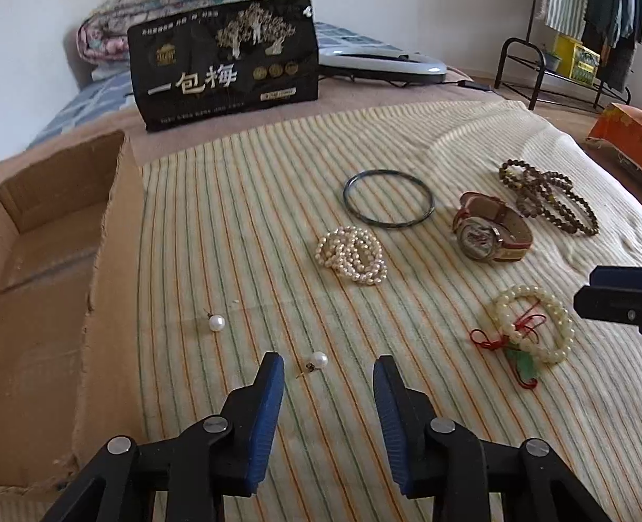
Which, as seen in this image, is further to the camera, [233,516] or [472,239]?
[472,239]

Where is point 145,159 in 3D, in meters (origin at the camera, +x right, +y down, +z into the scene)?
(-0.189, -0.112, 0.303)

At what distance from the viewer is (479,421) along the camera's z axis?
5.16 inches

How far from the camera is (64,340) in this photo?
0.15 meters

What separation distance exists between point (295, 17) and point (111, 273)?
37.6cm

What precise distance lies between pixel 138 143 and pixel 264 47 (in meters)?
0.19

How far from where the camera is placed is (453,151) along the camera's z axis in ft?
0.97

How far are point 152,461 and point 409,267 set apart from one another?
0.565 feet

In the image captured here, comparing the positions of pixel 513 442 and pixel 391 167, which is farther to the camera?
pixel 391 167

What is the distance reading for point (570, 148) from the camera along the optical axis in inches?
13.40

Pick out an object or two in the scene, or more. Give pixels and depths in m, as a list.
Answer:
- striped bed (430,123): 0.339 m
- pearl earring (317,361): 0.152 m

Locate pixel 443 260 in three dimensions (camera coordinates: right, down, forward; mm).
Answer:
(80, -1, 200)

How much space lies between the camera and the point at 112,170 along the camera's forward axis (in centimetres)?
23.2

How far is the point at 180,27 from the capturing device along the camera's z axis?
0.29 metres

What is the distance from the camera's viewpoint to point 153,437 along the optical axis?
125 millimetres

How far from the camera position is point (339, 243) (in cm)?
20.4

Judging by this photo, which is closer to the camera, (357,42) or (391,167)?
(391,167)

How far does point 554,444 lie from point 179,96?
471mm
